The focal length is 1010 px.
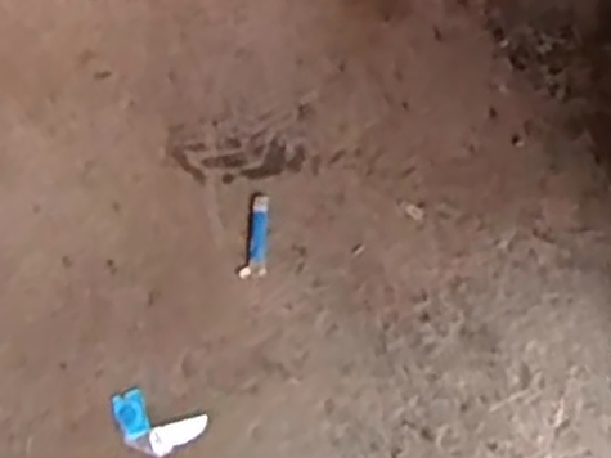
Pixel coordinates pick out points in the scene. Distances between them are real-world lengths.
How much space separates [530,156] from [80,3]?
0.271 metres

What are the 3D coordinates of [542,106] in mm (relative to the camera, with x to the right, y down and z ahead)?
(128, -67, 561)

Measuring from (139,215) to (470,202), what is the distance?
175 millimetres

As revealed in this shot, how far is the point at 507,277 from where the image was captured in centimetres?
52.4

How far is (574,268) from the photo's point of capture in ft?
1.720

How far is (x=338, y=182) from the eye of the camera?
21.40 inches

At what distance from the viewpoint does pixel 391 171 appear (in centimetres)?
54.7

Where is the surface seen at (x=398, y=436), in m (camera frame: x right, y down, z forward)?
(0.044, 0.099, 0.489)

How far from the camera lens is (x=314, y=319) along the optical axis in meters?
0.513

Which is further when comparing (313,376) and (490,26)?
(490,26)

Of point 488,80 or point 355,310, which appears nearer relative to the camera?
point 355,310

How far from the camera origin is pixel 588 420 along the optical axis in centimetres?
49.7

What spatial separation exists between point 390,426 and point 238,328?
0.290 feet

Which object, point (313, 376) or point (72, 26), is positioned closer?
point (313, 376)

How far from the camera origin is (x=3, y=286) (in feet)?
1.700

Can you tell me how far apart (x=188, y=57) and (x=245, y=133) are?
0.195 ft

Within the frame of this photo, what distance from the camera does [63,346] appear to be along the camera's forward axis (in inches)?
19.95

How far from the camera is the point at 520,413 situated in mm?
496

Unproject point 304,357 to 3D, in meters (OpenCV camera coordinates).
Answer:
(-0.001, 0.063, 0.505)

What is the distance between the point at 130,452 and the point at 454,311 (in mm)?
175

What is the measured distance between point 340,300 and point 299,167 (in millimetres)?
78
